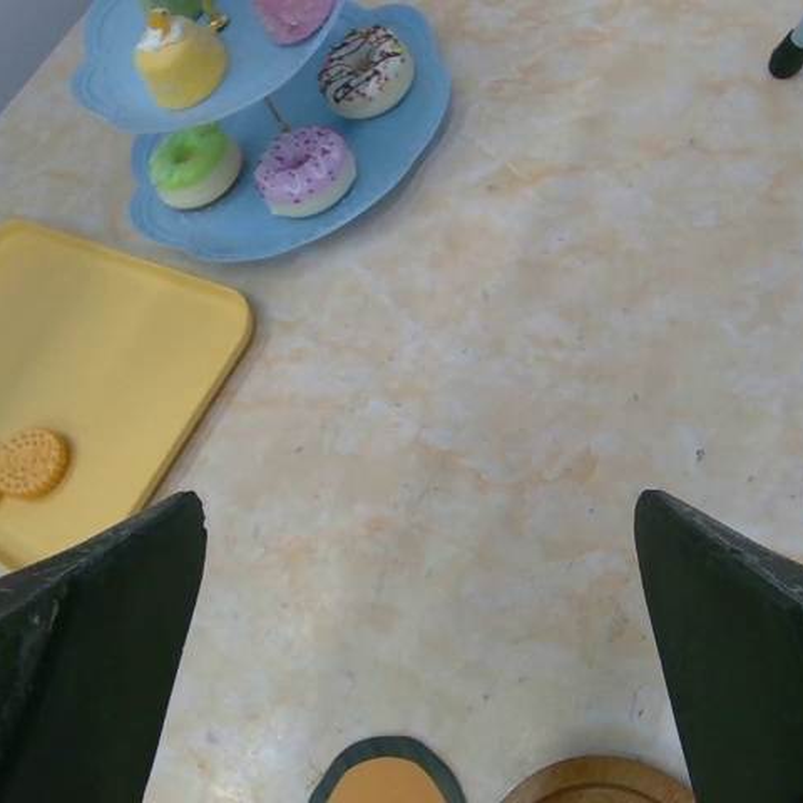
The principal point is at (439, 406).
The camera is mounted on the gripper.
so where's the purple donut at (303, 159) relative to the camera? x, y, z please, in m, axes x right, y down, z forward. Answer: (-0.091, -0.166, 0.484)
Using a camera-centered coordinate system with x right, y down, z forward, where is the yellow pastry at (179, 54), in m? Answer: (-0.153, -0.209, 0.425)
